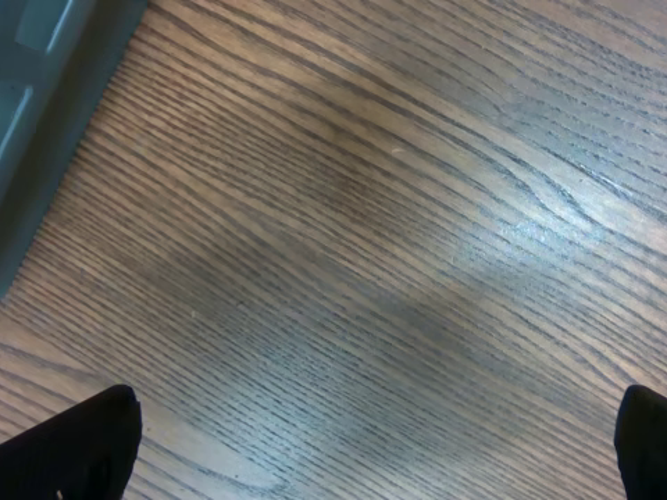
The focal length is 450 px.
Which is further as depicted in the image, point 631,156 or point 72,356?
point 72,356

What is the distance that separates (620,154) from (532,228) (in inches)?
1.55

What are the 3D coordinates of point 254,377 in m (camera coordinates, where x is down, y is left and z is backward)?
(0.051, 0.031, -0.184)

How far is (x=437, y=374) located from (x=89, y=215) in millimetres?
152

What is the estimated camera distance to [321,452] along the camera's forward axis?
18.2 centimetres

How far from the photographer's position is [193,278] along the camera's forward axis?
0.18m

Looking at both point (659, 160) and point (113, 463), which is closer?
point (113, 463)

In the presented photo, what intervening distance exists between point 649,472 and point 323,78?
0.15 meters

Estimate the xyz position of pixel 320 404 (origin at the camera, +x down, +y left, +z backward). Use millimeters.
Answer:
(62, 5, -180)

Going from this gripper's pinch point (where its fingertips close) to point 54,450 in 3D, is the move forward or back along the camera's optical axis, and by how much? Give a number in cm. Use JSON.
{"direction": "back", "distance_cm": 1.9}

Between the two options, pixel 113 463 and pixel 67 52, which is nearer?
pixel 113 463

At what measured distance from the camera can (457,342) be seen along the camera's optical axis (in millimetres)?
168

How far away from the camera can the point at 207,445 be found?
0.626ft

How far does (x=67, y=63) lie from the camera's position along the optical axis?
5.93 inches

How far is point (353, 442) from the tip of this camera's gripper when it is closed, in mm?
95

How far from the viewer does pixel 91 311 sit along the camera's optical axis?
194 mm

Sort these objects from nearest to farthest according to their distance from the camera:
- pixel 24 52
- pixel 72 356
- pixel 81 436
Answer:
pixel 81 436 → pixel 24 52 → pixel 72 356

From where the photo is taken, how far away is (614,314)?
15.6 centimetres

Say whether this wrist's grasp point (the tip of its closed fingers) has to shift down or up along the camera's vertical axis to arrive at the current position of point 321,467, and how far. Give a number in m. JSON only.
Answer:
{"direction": "down", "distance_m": 0.054}

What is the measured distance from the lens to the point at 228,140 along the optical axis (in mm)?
176

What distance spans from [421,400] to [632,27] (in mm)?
154

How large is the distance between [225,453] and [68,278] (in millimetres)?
97

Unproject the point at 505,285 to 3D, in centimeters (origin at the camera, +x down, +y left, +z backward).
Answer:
(1.3, -6.4, -16.2)

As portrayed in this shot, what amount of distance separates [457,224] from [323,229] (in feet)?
0.17

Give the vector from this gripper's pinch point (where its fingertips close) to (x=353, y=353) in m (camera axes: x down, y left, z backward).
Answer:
(0.006, -0.001, -0.080)

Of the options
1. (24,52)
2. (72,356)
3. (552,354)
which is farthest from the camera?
(72,356)

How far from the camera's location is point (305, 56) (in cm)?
16.7
